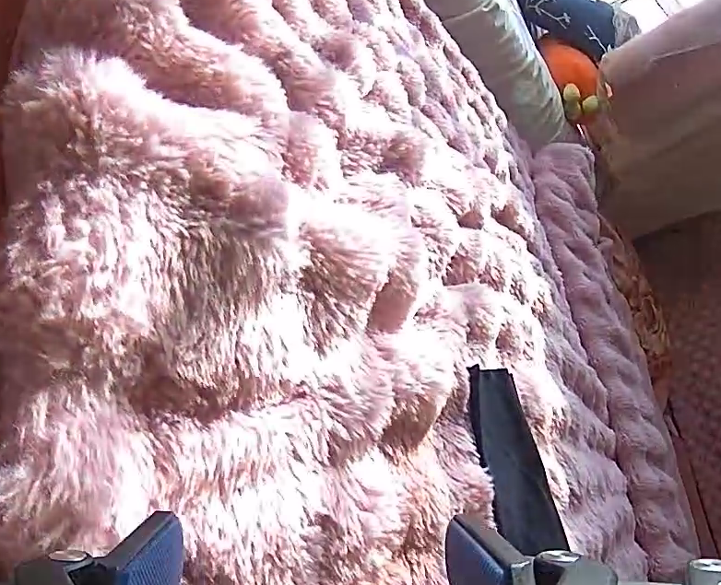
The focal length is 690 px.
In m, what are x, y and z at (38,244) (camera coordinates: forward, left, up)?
(0.191, 0.096, 0.016)

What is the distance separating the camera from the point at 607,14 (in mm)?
1606

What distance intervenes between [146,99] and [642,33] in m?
1.585

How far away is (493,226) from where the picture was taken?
695mm

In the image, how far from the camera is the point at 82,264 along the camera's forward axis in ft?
0.630

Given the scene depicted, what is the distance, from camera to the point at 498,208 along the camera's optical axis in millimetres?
728

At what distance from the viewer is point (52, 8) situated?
243mm

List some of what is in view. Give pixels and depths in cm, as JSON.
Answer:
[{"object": "pants", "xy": [514, 463], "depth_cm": 45.3}]

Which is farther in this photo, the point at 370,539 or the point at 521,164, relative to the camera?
the point at 521,164

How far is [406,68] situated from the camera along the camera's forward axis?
61.9cm

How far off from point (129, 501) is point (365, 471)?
0.129 meters

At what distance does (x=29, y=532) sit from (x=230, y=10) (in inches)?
10.60

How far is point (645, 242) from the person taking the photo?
2.216 m

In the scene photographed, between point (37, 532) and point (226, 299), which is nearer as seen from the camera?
point (37, 532)

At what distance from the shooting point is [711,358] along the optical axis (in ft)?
6.578

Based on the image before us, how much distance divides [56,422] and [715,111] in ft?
5.825

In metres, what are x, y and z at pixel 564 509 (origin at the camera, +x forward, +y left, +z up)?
(0.512, -0.164, -0.169)

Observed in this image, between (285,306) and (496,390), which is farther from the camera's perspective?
(496,390)
